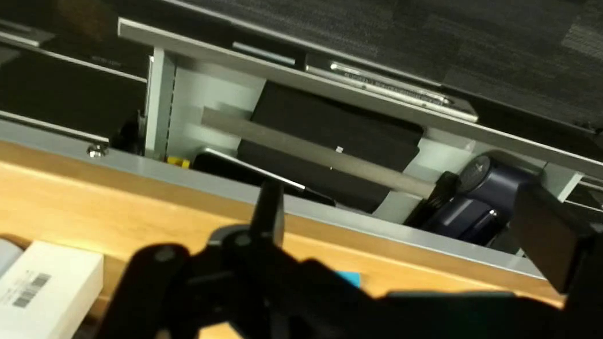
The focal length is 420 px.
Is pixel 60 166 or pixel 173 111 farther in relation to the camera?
pixel 173 111

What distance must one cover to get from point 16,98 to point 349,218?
0.430m

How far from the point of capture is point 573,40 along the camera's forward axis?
130.7 cm

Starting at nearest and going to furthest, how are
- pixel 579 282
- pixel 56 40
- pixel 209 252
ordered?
1. pixel 579 282
2. pixel 209 252
3. pixel 56 40

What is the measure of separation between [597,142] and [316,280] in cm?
160.7

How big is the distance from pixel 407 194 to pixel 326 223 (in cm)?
18.1

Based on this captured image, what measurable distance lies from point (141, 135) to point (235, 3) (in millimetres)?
925

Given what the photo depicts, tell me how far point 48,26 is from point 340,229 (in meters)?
0.653

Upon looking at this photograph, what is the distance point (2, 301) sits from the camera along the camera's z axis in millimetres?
405

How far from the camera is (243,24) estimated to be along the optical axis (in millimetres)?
1251

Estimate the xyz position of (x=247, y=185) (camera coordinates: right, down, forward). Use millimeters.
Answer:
(-65, 20, 513)

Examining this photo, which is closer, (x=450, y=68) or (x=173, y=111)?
(x=173, y=111)

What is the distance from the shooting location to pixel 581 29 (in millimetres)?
1289

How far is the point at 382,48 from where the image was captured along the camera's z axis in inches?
53.91

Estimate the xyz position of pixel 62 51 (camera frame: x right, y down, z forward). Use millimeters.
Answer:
(-372, -184, 685)

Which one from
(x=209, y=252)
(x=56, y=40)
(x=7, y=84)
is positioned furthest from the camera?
(x=56, y=40)

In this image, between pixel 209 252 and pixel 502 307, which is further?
pixel 209 252

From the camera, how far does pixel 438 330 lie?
0.074m

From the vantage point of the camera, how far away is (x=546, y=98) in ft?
4.615

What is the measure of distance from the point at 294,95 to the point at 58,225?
29.4 cm

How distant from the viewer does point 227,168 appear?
1.821ft

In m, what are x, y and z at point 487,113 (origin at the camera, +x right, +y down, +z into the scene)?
(0.232, -0.071, 0.519)

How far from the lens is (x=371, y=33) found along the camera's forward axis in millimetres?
1350
